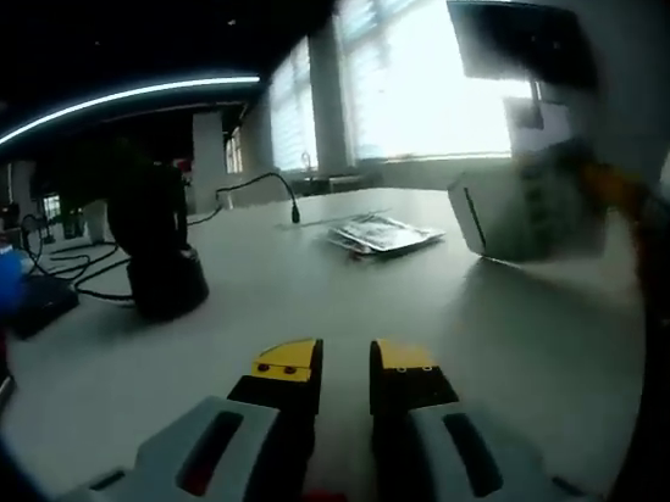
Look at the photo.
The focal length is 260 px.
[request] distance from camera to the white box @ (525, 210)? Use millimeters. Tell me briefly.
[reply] Roughly 197 mm from the viewpoint.
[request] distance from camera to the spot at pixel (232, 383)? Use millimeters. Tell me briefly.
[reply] Roughly 143 mm from the viewpoint.
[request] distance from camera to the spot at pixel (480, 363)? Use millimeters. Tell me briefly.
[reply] Roughly 131 mm from the viewpoint.
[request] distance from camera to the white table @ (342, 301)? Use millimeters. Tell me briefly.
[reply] Roughly 250 mm from the viewpoint.
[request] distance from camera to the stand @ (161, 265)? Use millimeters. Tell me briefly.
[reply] Roughly 209 mm from the viewpoint.
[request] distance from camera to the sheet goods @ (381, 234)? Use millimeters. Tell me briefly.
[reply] Roughly 413 mm from the viewpoint.
